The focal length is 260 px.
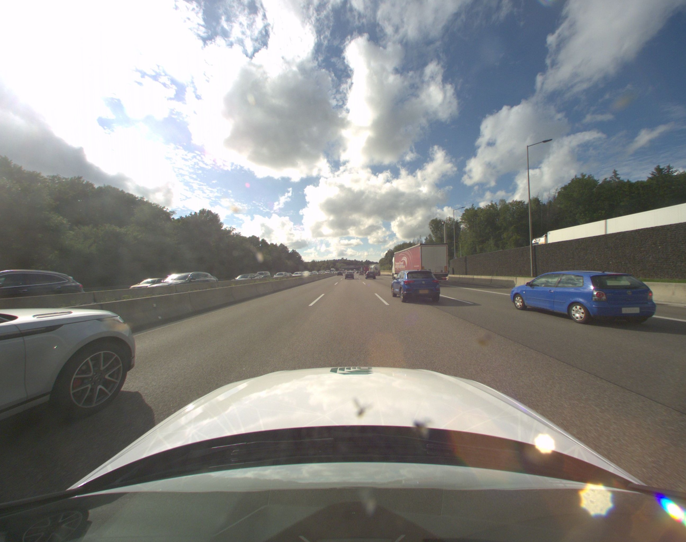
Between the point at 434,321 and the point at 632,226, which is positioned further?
the point at 632,226

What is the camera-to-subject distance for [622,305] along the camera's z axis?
5921 mm

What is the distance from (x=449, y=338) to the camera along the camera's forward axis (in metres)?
5.57

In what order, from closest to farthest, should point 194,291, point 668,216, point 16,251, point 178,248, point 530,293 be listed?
1. point 530,293
2. point 194,291
3. point 668,216
4. point 16,251
5. point 178,248

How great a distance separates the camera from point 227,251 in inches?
2813

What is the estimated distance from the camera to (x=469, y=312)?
29.1ft

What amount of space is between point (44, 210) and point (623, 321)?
47.7 meters

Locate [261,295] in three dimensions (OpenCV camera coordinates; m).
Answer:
(-5.68, 1.70, 16.81)

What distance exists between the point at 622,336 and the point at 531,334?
1.85 m

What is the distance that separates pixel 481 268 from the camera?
32947 mm

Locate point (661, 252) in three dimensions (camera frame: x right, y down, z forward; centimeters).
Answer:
(1685, -93, 1380)

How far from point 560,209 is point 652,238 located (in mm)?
76769

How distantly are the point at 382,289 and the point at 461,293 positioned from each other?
5.96m

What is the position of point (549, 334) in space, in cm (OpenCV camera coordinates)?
(458, 146, 585)

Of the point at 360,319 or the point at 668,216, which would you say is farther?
the point at 668,216

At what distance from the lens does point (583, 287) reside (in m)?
6.98

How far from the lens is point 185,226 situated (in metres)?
58.4

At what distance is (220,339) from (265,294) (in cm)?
1211

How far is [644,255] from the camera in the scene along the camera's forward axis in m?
14.6

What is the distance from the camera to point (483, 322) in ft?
23.6

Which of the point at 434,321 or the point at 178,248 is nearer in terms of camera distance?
the point at 434,321

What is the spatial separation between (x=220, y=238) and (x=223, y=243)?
7084 millimetres

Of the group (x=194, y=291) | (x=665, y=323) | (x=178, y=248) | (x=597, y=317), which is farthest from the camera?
(x=178, y=248)
